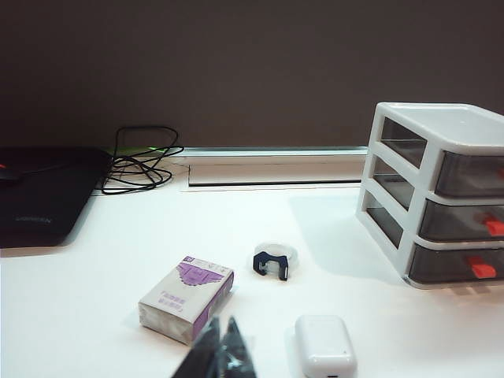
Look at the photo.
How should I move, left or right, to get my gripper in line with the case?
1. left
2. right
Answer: 2.
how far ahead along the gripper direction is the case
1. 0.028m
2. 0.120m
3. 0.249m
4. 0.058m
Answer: 2.
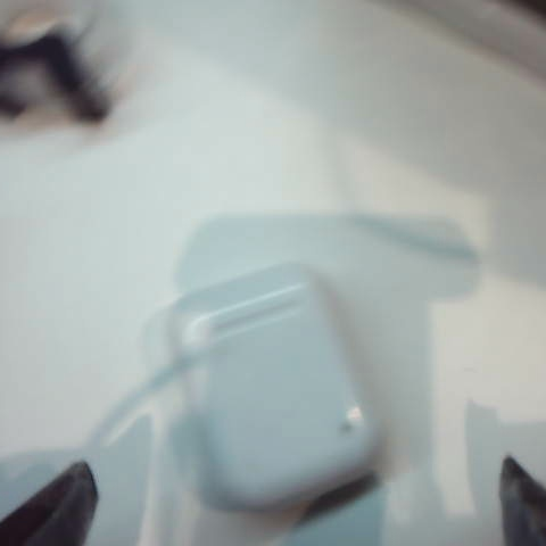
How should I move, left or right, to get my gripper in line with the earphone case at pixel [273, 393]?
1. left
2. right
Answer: 1.
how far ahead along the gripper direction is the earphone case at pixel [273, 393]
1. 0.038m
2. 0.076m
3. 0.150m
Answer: 1.
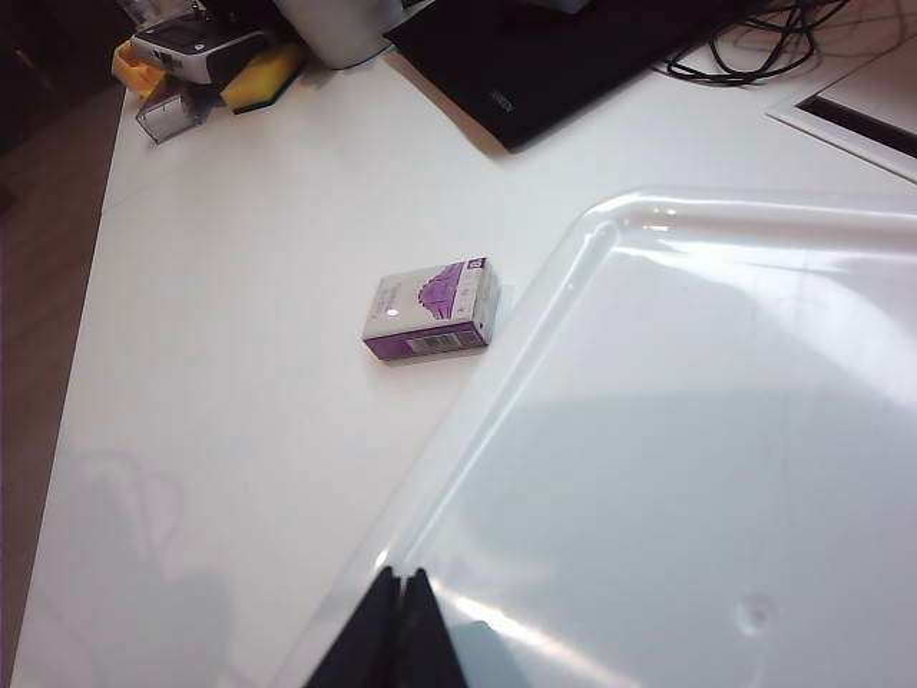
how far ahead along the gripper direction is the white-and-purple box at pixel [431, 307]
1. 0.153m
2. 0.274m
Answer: 2.
